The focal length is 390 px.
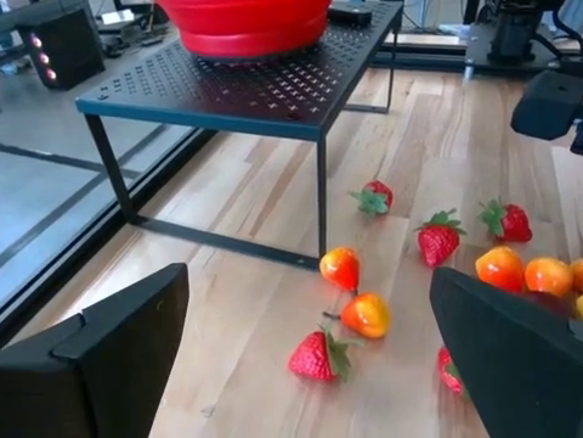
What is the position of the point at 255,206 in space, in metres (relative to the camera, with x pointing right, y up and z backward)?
(-0.038, 0.014, -0.417)

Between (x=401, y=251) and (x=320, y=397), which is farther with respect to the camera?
(x=401, y=251)

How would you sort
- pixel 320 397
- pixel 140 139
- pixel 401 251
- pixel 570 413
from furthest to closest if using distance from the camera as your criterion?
1. pixel 140 139
2. pixel 401 251
3. pixel 320 397
4. pixel 570 413

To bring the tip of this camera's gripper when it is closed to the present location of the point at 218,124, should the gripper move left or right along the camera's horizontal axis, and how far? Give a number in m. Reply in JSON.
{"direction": "left", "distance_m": 0.060}

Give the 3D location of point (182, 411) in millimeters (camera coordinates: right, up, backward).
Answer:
(-72, -127, -255)

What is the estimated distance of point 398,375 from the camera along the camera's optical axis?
26.6 centimetres

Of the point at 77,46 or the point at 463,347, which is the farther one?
the point at 77,46

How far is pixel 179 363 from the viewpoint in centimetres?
28.3

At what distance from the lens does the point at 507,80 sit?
1.982ft

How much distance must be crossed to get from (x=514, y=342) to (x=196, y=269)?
0.305 m

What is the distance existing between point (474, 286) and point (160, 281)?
7.3 centimetres

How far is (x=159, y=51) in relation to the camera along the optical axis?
40.2 cm

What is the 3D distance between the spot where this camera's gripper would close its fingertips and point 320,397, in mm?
177

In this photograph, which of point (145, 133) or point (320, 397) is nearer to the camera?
point (320, 397)

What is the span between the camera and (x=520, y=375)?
2.96 inches

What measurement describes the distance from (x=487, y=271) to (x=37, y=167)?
2.432 metres

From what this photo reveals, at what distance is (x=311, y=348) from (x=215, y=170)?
27.8 centimetres

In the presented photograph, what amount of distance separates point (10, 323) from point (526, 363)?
36.5 centimetres

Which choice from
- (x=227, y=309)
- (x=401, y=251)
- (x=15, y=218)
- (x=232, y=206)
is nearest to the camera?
(x=227, y=309)

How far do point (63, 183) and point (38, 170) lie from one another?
10.09 inches

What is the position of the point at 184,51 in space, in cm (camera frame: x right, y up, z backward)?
(-11.0, 17.1, -39.8)

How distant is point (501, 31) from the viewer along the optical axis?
59.7 centimetres

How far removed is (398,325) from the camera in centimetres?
29.5

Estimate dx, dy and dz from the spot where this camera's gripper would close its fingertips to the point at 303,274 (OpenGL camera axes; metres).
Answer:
(0.003, -0.028, -0.231)

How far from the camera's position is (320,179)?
11.27 inches

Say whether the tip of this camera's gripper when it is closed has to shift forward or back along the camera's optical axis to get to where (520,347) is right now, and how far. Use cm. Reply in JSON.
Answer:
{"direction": "back", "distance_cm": 3.5}

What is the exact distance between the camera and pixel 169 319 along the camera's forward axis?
90 mm
